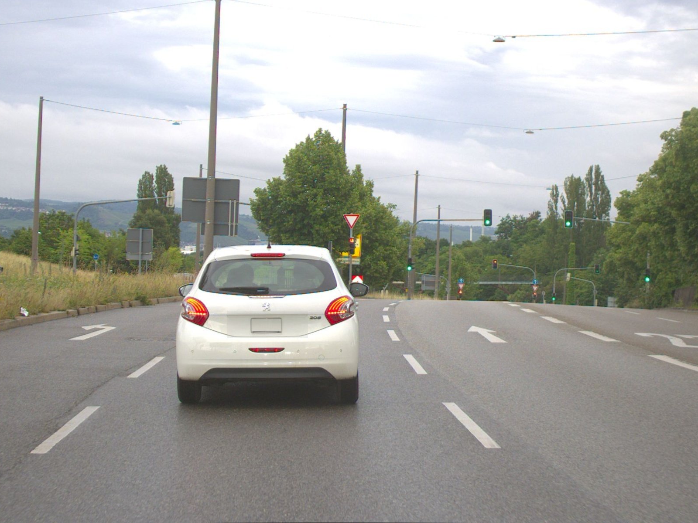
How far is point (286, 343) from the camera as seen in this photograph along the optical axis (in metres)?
12.6

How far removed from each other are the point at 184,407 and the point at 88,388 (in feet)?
9.17

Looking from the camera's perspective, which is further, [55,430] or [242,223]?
[242,223]

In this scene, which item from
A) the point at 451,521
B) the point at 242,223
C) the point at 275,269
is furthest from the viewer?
the point at 242,223

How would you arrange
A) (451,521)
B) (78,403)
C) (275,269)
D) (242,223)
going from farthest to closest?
1. (242,223)
2. (78,403)
3. (275,269)
4. (451,521)

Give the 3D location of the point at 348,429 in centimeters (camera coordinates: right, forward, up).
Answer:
(-1, 1248, -140)

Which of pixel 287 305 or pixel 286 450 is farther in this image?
pixel 287 305

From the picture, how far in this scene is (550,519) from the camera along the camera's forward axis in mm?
8314

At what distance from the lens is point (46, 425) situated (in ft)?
40.4

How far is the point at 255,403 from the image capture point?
12699 mm

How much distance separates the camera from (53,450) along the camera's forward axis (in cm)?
1084

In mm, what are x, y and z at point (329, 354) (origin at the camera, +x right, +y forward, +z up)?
(-167, 12677, -787)

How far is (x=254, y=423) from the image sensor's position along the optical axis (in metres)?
12.6

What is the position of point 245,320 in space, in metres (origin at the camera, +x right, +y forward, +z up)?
(-0.88, 12.69, -0.50)

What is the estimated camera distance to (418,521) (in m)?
8.26

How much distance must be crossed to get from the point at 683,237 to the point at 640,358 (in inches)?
1816

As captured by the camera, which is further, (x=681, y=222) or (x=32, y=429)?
(x=681, y=222)

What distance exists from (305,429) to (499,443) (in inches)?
67.1

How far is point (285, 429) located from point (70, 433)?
1732mm

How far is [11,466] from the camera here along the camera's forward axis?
10.00 metres

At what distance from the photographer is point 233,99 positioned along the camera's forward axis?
60358 mm

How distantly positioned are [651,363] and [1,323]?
1093cm

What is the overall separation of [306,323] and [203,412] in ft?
4.13
